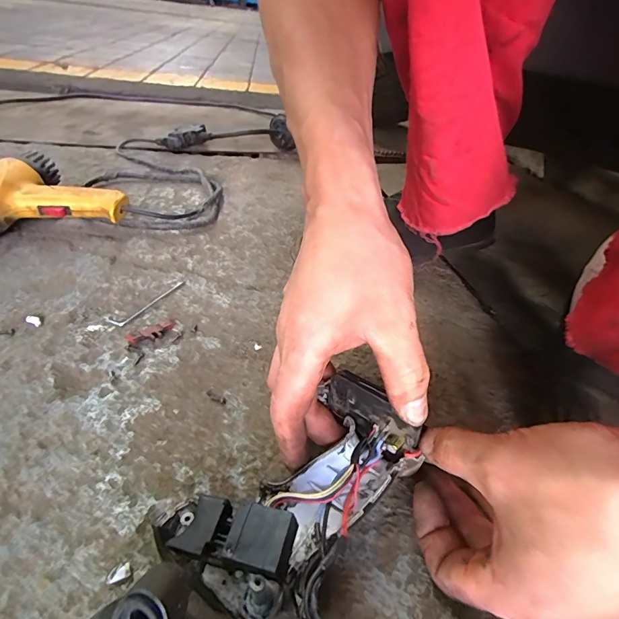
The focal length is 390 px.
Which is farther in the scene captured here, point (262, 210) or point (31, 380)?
point (262, 210)

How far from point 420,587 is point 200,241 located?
1.380 ft

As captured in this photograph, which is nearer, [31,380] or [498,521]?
[498,521]

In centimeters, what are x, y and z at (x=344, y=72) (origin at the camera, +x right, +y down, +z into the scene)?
(2.2, -15.0, 24.6)

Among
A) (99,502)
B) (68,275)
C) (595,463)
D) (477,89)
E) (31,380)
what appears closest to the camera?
(595,463)

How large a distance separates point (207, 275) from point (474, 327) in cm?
29.3

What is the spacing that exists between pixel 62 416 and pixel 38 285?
0.599 feet

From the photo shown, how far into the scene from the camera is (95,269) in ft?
1.387

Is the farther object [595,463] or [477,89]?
[477,89]

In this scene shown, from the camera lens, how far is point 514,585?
0.159 metres

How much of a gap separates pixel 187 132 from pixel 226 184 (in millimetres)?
203

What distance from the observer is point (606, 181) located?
728 mm

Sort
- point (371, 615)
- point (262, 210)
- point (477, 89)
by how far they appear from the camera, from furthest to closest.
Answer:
1. point (262, 210)
2. point (477, 89)
3. point (371, 615)

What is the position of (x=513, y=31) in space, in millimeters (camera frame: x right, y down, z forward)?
(141, -193, 271)

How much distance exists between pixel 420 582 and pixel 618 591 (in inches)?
3.87

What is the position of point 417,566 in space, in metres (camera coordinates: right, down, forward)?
(0.060, 0.143, 0.216)

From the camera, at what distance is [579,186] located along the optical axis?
77.0cm

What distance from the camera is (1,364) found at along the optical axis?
307 mm

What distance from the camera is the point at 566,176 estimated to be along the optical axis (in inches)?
29.95

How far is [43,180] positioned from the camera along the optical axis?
0.477 metres

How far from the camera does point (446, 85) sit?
251mm

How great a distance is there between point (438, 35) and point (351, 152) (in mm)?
92

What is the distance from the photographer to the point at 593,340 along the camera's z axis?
0.749 ft
